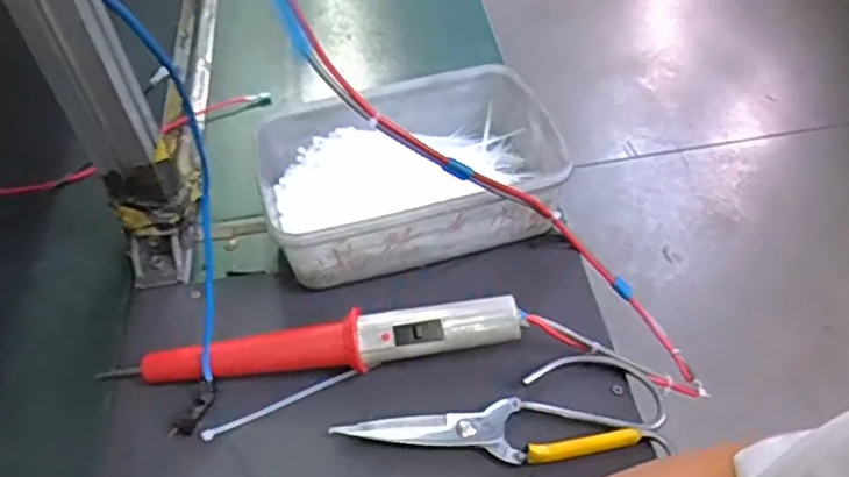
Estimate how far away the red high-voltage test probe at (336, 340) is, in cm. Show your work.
Edge pixels: (98, 374), (515, 339)
Physical span ~ 28.0 cm
Apparent span = sqrt((515 - 98)**2 + (374 - 339)**2) = 418 px
Focal length ~ 720 px
Distance = focal length * physical span / apparent span = 720 * 28.0 / 418 = 48.2 cm
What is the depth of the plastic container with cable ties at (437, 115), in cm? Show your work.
Edge pixels: (264, 212), (565, 142)
Physical span ~ 24.4 cm
Apparent span = sqrt((565 - 264)**2 + (212 - 142)**2) = 309 px
Distance = focal length * physical span / apparent span = 720 * 24.4 / 309 = 56.9 cm
